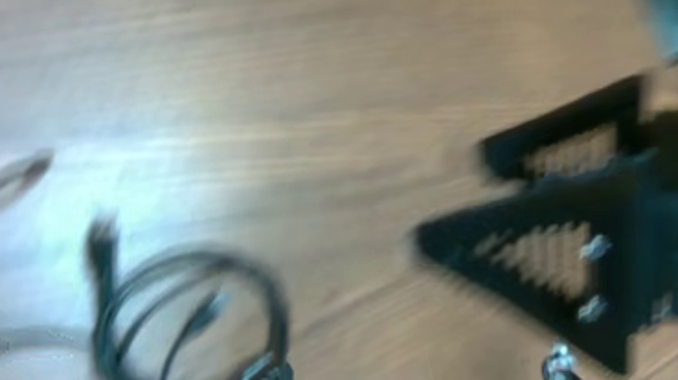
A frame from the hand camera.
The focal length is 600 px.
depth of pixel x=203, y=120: 20.8 inches
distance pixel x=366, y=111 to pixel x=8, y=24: 11.9 inches
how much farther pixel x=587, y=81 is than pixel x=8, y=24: 12.1 inches
